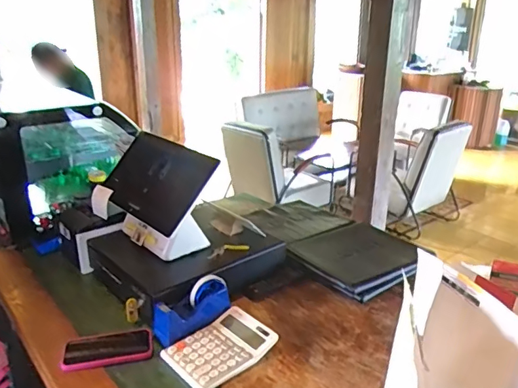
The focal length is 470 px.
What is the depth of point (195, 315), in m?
0.928
